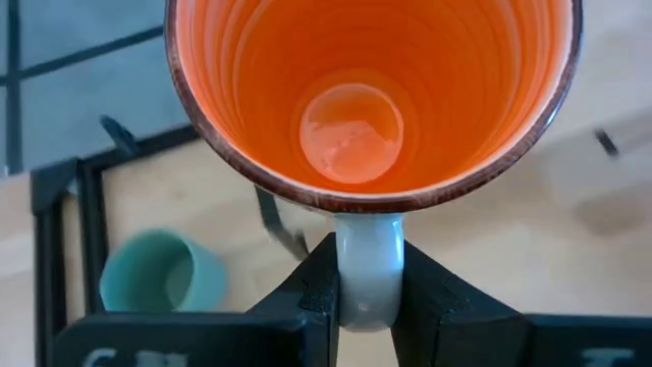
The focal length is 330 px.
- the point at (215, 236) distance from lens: 0.40 m
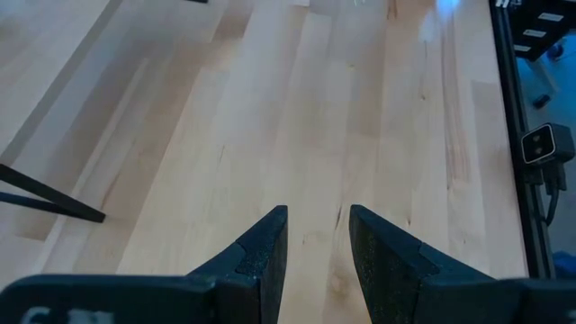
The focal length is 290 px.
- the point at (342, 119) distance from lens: 0.43 m
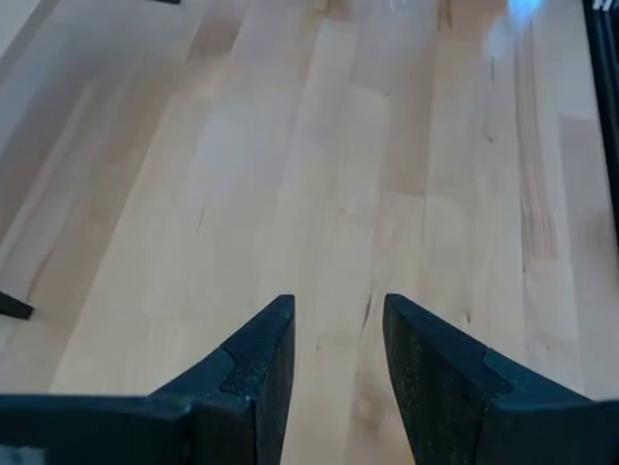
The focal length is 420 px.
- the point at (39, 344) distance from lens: 0.34 m
